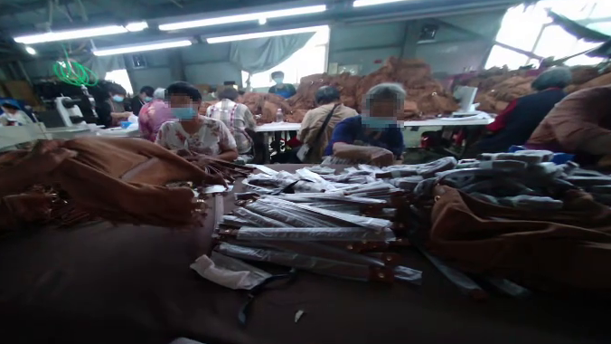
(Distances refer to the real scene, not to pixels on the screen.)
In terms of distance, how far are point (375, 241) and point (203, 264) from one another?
0.34 meters

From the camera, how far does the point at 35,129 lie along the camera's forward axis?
211.64 inches

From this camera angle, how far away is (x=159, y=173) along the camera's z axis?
0.61m

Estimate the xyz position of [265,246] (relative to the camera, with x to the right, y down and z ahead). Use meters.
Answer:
(-0.080, 0.198, 0.549)

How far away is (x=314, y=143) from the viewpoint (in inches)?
97.63

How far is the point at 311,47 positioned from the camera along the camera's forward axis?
9.21m

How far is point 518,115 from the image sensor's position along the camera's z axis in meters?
2.47

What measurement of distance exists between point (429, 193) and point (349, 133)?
0.99m

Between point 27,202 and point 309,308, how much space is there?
81.7cm

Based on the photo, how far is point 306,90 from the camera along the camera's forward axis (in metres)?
3.67

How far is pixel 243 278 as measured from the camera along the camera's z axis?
0.46 meters

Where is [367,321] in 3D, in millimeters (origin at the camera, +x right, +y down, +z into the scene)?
(92, 284, 384)

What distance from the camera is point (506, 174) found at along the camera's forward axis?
0.81 meters

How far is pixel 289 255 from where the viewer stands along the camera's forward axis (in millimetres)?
519

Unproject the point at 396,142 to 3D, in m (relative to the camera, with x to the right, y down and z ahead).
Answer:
(0.475, -0.197, 1.756)
